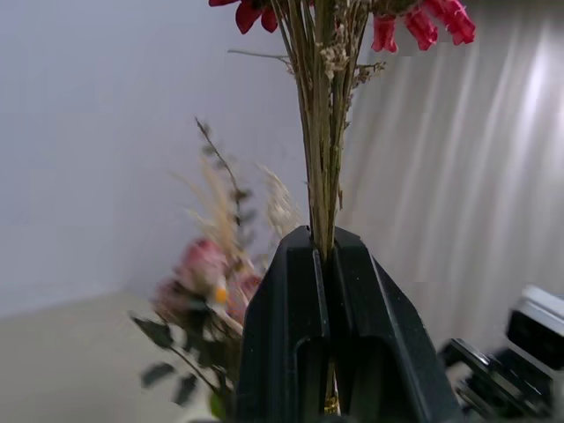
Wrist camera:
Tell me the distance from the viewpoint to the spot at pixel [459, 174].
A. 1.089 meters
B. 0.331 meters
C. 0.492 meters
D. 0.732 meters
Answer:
A
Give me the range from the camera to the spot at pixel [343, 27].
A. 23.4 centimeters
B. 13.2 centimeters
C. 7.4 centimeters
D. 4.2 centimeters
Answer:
C
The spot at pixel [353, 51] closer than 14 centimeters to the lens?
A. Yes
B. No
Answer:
A
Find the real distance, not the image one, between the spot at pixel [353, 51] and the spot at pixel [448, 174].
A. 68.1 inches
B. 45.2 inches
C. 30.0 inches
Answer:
B
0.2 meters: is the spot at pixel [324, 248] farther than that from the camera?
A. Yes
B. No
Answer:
B
